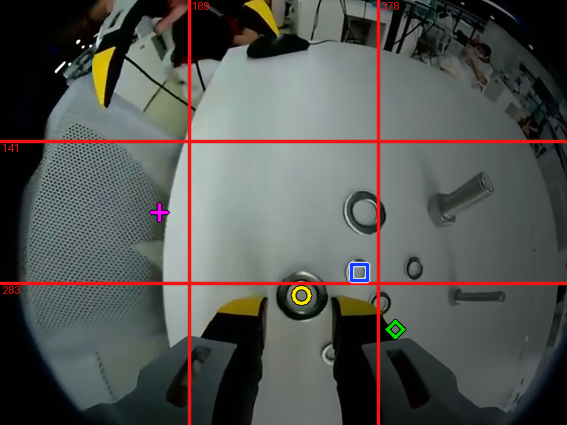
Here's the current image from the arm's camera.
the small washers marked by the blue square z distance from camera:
12.5 centimeters
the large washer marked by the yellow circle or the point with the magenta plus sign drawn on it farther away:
the point with the magenta plus sign drawn on it
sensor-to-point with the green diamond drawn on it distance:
10.8 centimeters
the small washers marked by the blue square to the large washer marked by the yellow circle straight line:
4.4 centimeters
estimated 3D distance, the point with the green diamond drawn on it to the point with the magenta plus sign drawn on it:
23.6 centimeters
